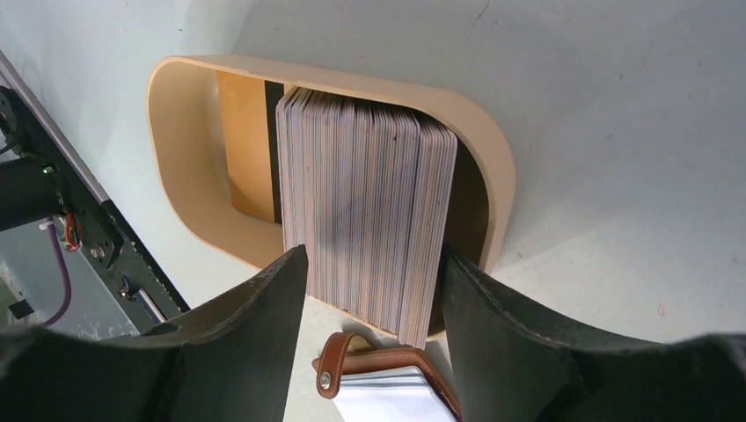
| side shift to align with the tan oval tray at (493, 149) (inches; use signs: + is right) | 1.6 |
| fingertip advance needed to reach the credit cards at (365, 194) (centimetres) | 0.9 |
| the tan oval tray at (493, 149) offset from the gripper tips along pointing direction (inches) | 0.7 |
